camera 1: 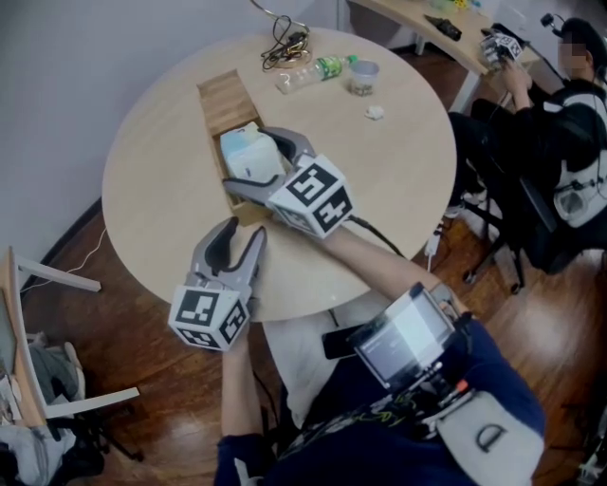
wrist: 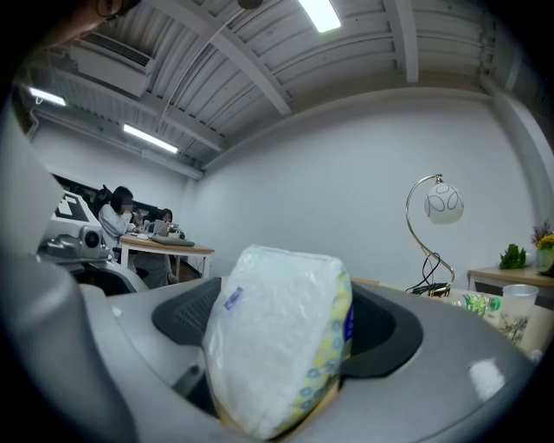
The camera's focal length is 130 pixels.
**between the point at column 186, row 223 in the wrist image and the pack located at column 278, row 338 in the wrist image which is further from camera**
the point at column 186, row 223 in the wrist image

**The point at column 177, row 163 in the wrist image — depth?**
2.68 m

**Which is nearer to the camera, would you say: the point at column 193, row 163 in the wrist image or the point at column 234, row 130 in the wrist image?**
the point at column 234, row 130 in the wrist image

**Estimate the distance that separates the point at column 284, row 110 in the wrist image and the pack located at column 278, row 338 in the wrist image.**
2.26 m

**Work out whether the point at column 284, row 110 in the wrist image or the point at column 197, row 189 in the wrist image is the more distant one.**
the point at column 197, row 189 in the wrist image

